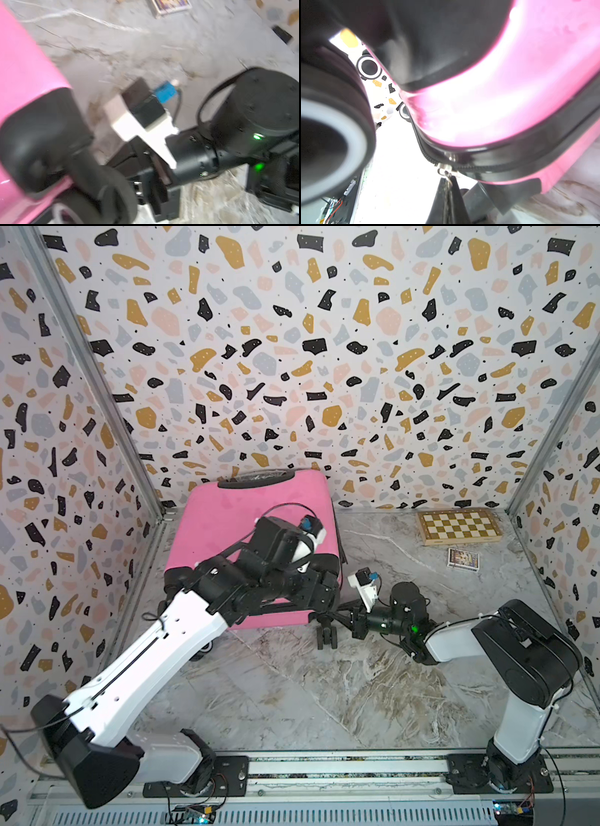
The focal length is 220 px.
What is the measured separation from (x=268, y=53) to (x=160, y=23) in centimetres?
27.1

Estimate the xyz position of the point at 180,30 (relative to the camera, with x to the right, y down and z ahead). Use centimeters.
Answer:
(6.4, -17.6, 55.8)

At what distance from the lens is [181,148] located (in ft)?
0.843

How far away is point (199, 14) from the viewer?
59.7 cm

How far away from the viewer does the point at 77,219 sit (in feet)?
0.456

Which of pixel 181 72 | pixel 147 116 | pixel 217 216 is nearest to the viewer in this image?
pixel 147 116

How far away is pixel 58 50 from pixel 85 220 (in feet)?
1.220

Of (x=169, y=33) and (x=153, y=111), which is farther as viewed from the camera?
(x=169, y=33)

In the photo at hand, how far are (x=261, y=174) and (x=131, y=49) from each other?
1.089 ft

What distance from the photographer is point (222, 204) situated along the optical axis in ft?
1.423

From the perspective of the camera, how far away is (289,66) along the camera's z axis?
0.628 metres

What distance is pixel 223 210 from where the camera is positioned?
0.430 m

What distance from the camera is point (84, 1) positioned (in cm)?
49.3

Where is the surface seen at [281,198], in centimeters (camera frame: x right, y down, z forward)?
(13.3, 8.6, 26.6)

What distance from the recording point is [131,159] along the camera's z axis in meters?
0.243

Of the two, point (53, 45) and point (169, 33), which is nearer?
point (53, 45)

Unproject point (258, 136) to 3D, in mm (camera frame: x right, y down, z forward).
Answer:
(86, 20, 209)

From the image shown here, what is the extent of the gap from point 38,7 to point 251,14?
1.738ft

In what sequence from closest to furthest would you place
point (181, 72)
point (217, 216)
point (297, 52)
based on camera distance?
point (217, 216)
point (181, 72)
point (297, 52)

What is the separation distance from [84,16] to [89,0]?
0.045 metres

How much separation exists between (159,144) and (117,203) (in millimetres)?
75

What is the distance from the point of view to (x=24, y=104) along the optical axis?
128 millimetres

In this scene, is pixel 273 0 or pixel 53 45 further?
pixel 273 0
